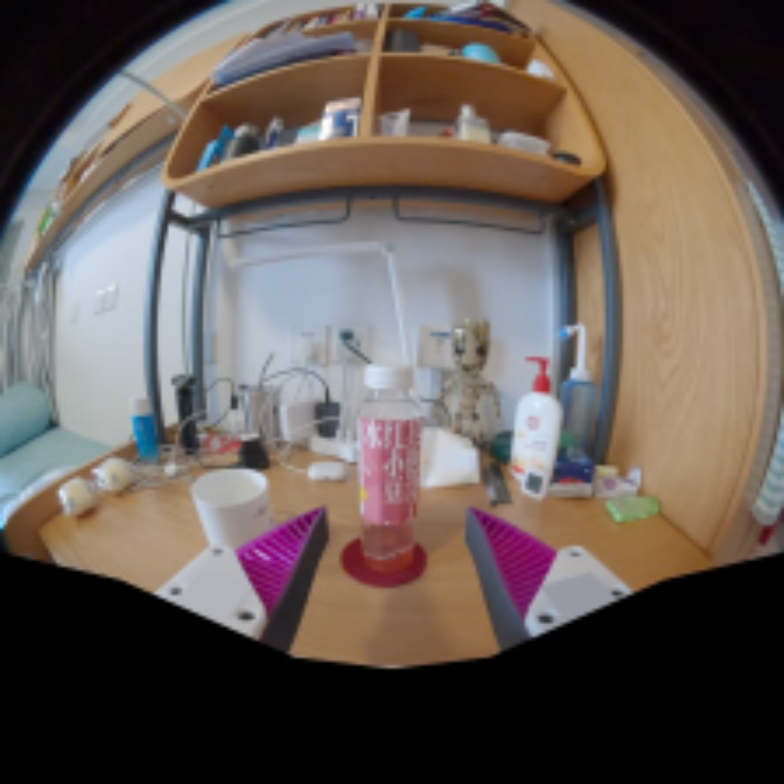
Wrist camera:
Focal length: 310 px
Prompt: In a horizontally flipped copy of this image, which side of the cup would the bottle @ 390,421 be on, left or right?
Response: Left.

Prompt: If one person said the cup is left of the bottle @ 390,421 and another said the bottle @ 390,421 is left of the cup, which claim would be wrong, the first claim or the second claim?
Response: The second claim.

